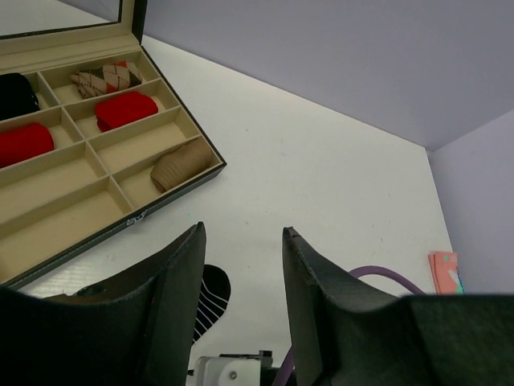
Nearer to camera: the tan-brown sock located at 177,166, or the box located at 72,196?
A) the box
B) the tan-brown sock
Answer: A) the box
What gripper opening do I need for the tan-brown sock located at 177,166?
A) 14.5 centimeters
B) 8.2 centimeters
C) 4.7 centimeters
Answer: C) 4.7 centimeters
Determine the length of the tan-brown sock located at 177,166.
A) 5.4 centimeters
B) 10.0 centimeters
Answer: B) 10.0 centimeters
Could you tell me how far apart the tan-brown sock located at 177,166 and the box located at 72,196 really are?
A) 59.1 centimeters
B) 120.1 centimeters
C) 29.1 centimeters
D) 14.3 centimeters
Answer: D) 14.3 centimeters
